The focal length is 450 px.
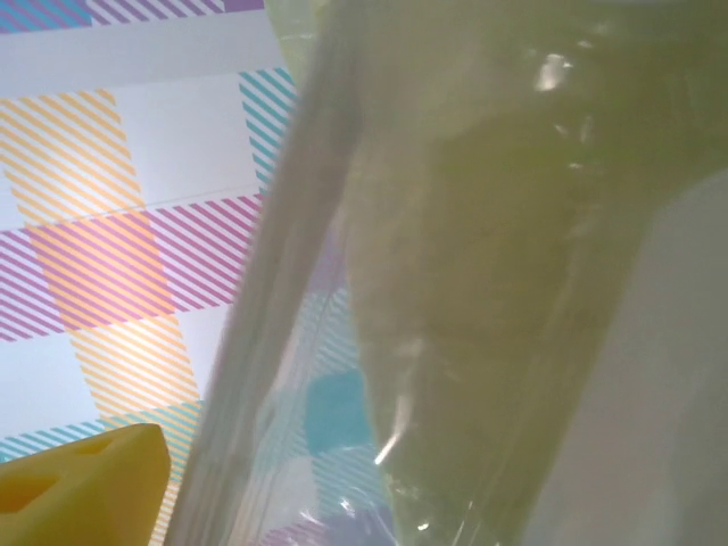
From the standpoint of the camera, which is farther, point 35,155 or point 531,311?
point 35,155

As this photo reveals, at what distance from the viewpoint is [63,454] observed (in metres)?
0.08

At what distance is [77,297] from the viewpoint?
355mm

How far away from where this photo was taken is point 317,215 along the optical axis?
0.32 metres

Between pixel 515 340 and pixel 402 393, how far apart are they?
78 millimetres

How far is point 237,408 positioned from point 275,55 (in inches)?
11.09

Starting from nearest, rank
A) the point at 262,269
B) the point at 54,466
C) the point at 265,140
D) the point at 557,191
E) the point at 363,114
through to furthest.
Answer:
1. the point at 54,466
2. the point at 557,191
3. the point at 363,114
4. the point at 265,140
5. the point at 262,269

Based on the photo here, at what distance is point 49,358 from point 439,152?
352mm

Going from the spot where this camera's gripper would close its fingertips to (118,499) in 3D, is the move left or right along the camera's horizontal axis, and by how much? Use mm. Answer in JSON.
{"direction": "left", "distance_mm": 43}

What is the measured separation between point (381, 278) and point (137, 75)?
0.22 metres

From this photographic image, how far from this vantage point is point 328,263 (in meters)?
0.33

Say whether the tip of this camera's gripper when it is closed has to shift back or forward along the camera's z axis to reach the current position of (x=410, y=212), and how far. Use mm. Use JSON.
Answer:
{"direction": "forward", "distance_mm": 189}

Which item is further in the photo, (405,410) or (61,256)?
(61,256)

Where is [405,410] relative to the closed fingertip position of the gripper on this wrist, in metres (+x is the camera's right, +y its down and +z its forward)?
(0.029, 0.052, 0.194)

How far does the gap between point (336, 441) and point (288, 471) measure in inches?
2.05

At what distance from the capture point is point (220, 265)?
0.36 metres

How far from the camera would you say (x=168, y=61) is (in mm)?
311

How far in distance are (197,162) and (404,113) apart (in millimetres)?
160

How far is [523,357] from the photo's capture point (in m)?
0.27

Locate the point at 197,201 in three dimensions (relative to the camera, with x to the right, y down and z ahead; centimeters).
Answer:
(-12.5, -5.6, 34.5)

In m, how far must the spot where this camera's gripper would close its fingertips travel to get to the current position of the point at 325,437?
0.30

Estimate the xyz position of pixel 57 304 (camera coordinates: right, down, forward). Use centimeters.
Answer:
(-24.1, 2.4, 35.4)

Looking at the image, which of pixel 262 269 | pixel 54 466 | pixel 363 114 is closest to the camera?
pixel 54 466

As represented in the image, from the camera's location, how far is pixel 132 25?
300mm

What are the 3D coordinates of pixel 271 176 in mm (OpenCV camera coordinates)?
(-68, -76, 348)

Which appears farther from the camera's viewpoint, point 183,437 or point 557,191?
point 183,437

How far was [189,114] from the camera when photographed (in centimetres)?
32.4
